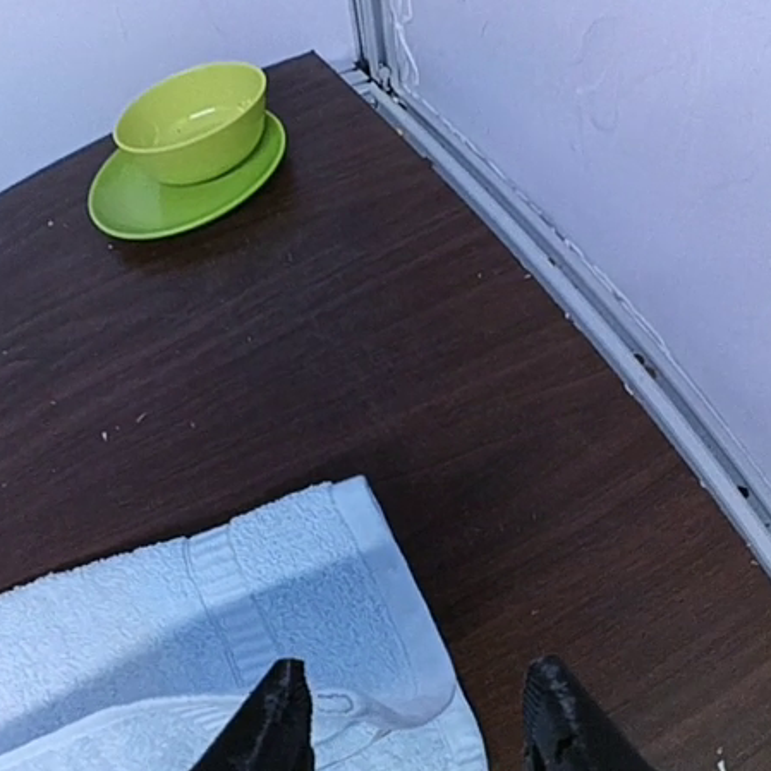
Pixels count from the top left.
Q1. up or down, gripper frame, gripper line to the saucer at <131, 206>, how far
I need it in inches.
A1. Up 1.9in

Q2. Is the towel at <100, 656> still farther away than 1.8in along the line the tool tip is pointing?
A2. Yes

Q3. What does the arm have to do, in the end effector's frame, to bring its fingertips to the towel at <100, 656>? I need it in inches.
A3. Left 5.5in, down 4.5in, forward 3.2in

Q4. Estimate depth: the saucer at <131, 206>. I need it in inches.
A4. Approx. 14.6in

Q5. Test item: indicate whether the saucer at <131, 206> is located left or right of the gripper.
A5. Left

